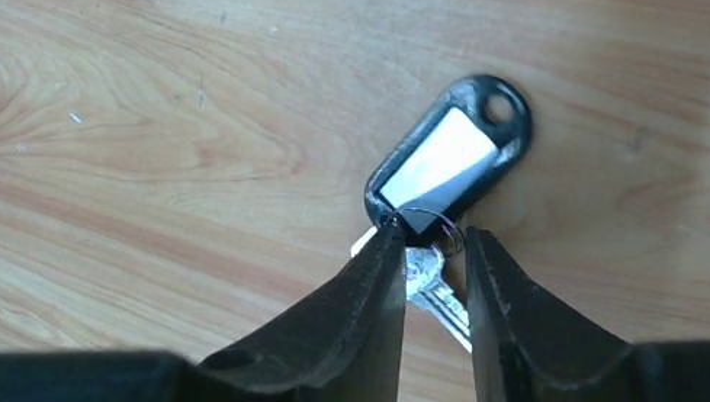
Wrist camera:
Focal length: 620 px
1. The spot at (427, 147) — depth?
14.1 cm
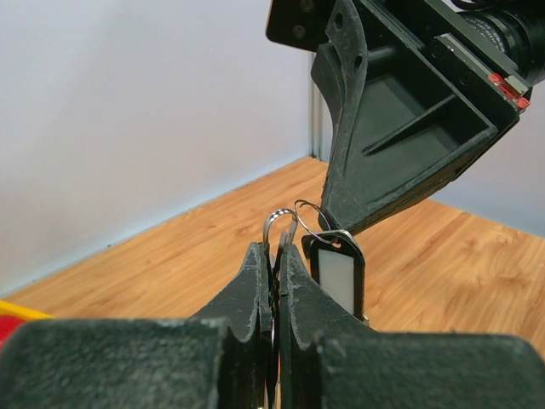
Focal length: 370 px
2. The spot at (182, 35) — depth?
71.5 cm
